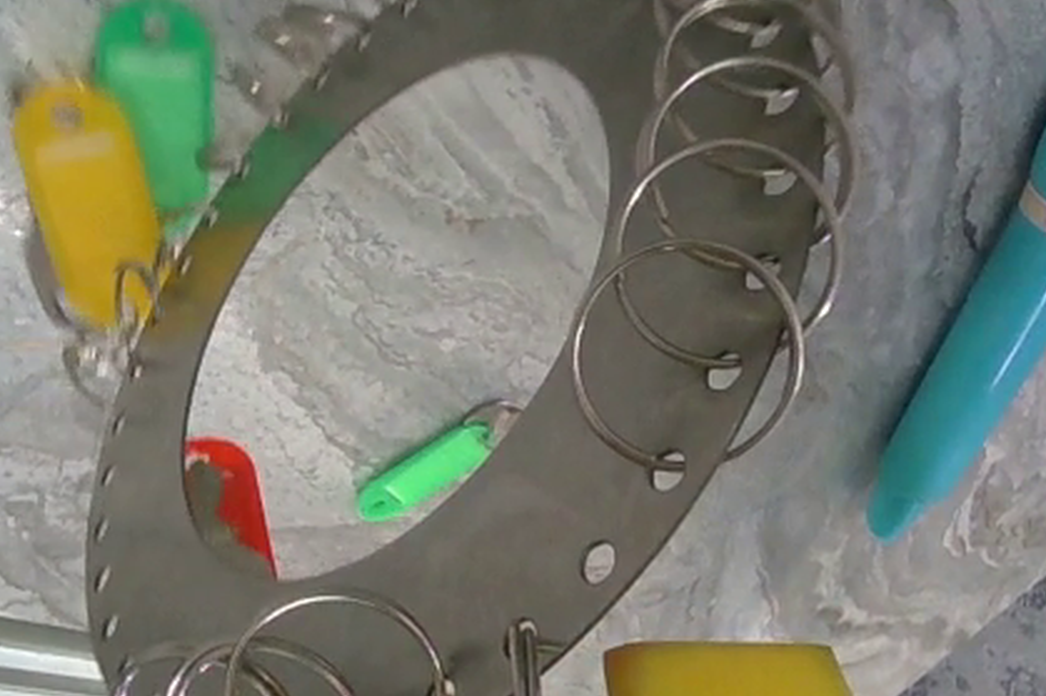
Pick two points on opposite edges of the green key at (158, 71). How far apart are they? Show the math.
True span: about 3.7 cm
Edges: (123, 0), (209, 175)
Span in the image = sqrt((209 - 123)^2 + (175 - 0)^2) = 195 px
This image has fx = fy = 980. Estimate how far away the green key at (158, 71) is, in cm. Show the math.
Depth = focal length * true span / span in the image = 980 * 3.7 / 195 = 18.6 cm
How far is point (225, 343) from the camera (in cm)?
24.9
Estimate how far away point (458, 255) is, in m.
0.262
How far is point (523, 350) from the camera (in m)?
0.296
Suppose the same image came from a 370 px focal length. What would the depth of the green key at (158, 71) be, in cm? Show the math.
Depth = focal length * true span / span in the image = 370 * 3.7 / 195 = 7.0 cm
